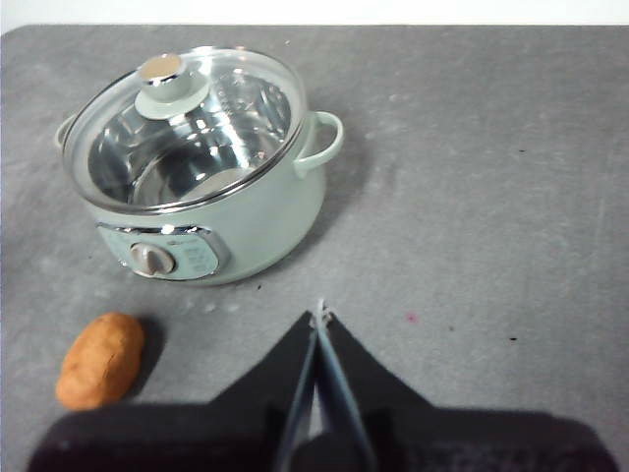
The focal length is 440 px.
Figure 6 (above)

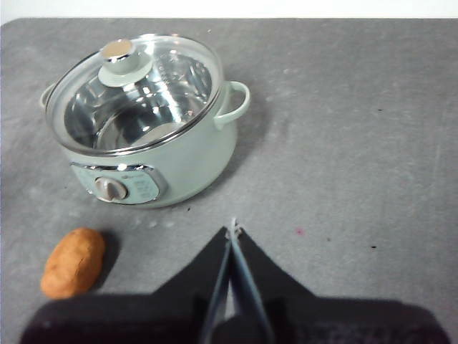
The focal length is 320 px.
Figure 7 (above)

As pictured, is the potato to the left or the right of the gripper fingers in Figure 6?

left

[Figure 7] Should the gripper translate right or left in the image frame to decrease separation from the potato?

left

